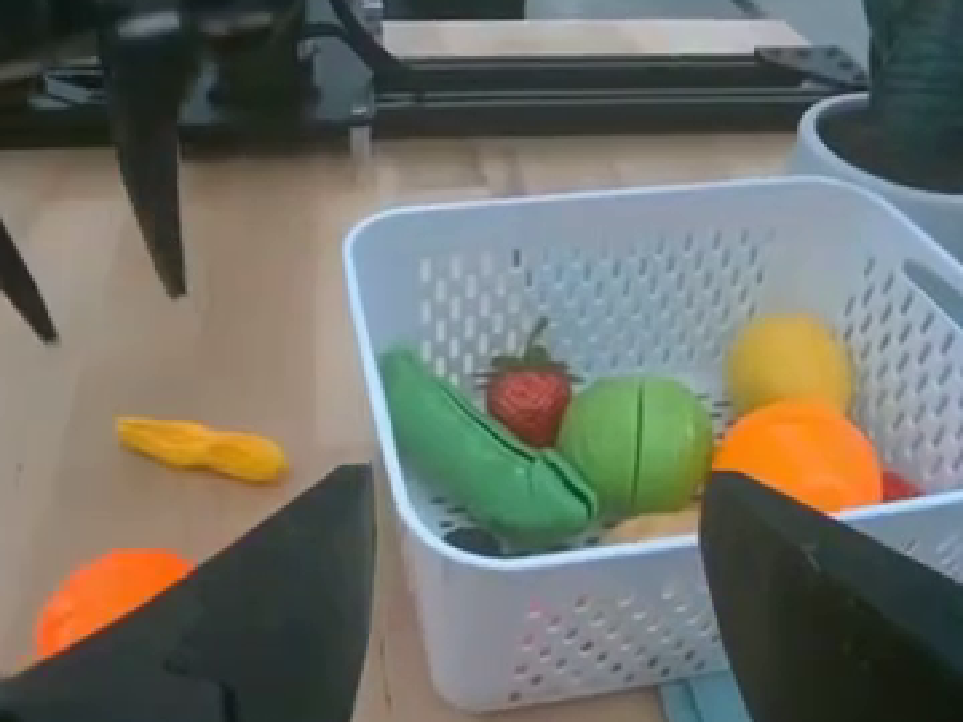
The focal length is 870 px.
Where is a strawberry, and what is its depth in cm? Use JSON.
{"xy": [528, 383], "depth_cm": 30.8}
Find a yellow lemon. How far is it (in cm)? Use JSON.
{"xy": [790, 365], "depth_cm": 31.2}
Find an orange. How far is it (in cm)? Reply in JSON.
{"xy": [795, 445], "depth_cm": 26.9}
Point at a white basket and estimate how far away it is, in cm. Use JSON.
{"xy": [648, 268], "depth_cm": 32.5}
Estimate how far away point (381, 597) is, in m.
0.28
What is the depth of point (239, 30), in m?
0.27
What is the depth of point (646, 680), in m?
0.25
